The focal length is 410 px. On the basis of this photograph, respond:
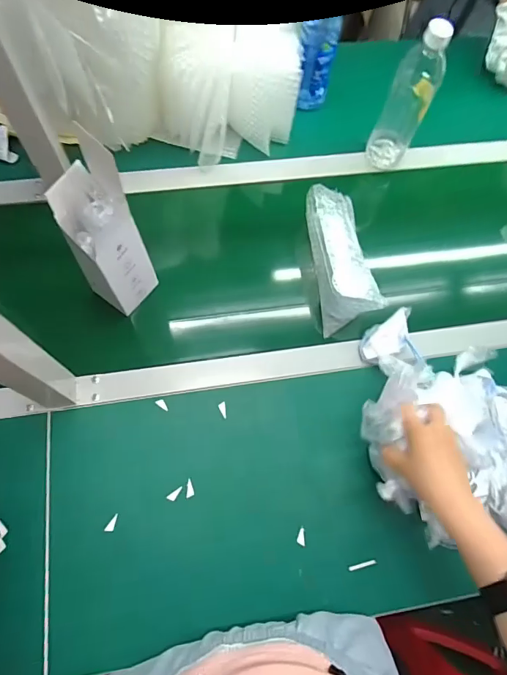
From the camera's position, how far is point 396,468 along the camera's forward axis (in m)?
0.458

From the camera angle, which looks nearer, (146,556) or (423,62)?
(146,556)

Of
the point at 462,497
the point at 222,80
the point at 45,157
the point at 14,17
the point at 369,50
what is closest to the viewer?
the point at 462,497

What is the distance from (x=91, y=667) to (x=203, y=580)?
0.145 metres

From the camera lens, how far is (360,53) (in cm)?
103.5

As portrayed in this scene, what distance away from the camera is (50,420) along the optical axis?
544 mm

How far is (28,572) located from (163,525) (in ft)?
0.519

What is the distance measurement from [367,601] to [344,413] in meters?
0.221

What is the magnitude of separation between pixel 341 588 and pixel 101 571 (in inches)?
11.36

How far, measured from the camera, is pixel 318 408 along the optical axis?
22.55 inches

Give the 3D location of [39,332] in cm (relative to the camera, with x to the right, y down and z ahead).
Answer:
(-36.7, -0.8, 71.1)

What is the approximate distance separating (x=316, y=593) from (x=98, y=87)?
0.735m

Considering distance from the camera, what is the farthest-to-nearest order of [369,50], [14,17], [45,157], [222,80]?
1. [369,50]
2. [222,80]
3. [45,157]
4. [14,17]

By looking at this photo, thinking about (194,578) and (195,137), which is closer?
(194,578)

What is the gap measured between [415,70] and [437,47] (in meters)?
0.051

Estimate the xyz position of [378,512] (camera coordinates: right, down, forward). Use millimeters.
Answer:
(155, 217, 514)

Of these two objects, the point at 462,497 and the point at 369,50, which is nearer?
the point at 462,497

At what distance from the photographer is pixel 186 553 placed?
0.530m

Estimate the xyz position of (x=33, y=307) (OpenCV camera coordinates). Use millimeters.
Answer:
(-372, -50, 701)

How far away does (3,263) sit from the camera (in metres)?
0.664

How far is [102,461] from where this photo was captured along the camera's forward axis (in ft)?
1.746

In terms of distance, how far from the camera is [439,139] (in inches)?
37.94

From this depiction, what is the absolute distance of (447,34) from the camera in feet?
1.740
